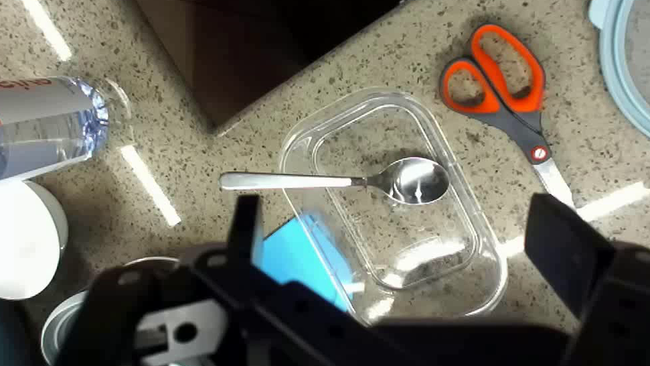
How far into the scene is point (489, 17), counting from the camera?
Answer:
around 37.3 cm
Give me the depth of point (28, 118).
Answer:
around 36.3 cm
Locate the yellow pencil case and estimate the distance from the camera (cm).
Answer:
I don't see any yellow pencil case in this image.
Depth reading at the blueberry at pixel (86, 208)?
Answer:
I can't find the blueberry in this picture.
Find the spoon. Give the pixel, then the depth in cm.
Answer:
(337, 182), 39.4 cm
